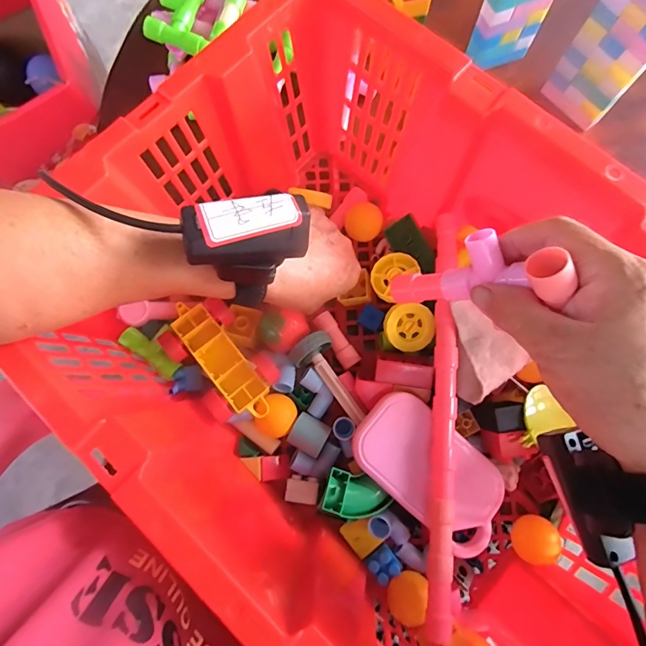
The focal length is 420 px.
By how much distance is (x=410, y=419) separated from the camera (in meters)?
0.338

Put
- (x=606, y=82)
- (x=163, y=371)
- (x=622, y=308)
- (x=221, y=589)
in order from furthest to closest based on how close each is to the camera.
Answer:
(x=606, y=82) > (x=163, y=371) > (x=221, y=589) > (x=622, y=308)

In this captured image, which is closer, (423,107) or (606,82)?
(423,107)

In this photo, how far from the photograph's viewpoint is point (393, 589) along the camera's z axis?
0.328m

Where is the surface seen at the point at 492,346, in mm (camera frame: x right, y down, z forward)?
(138, 19, 338)

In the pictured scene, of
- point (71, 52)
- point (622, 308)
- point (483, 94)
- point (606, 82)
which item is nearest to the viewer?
point (622, 308)

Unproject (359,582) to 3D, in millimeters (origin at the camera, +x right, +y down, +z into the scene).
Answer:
(27, 194, 311)

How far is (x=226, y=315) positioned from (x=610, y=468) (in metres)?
0.282

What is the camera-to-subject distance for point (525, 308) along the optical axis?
0.198 m

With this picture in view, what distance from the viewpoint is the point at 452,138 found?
0.309 metres

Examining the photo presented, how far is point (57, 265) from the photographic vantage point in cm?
22.1

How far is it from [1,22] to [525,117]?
69.9 cm

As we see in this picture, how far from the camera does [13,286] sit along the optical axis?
0.212 metres

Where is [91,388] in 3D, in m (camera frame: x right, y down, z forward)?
(-0.150, 0.042, 0.269)

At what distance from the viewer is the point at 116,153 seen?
277mm

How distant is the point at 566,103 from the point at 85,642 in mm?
600

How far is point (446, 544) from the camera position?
305mm

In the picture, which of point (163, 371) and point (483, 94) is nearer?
point (483, 94)

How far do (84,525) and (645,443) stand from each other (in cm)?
29.6

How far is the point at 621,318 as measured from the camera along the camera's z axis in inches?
6.77

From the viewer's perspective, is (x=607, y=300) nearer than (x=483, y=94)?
Yes

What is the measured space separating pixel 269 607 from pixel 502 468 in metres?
0.221

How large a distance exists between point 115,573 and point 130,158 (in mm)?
258
